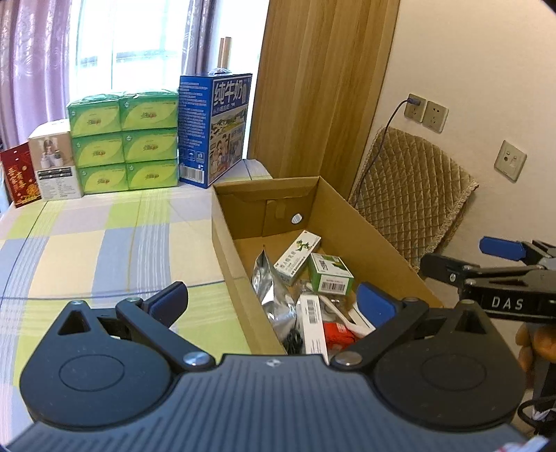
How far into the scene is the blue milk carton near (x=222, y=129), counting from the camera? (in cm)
62.1 cm
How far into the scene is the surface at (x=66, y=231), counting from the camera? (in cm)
43.5 cm
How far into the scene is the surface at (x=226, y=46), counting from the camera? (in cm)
84.9 cm
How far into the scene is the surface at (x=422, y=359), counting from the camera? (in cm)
5.3 cm
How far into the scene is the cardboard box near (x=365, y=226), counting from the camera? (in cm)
39.4 cm
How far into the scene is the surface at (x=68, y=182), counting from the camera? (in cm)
49.5 cm
